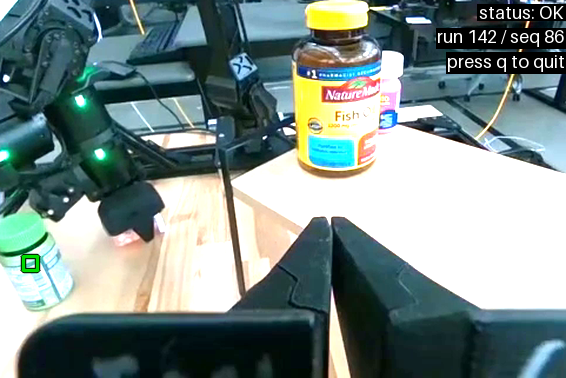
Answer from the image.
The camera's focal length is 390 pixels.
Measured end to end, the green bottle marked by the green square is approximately 105 mm.
